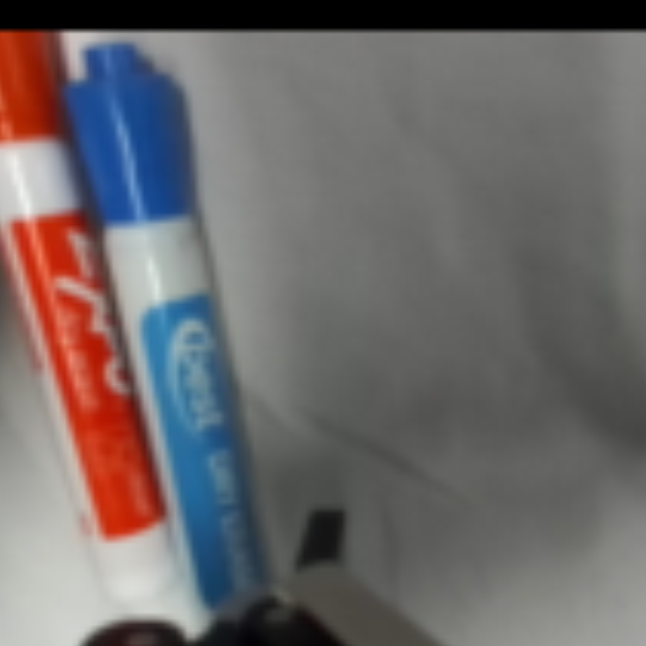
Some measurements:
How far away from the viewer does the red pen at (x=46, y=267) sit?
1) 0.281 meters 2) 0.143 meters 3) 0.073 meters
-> 2)
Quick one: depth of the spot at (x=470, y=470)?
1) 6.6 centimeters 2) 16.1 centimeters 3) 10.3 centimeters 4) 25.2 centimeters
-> 2)
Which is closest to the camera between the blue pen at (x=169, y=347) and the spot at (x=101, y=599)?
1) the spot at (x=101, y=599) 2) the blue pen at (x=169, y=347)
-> 2)
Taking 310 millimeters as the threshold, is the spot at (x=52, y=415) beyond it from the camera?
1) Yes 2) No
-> 2)
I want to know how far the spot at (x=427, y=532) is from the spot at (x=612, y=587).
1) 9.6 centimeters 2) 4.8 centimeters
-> 2)
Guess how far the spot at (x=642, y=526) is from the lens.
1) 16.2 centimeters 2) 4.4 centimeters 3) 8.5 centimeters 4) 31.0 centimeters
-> 1)
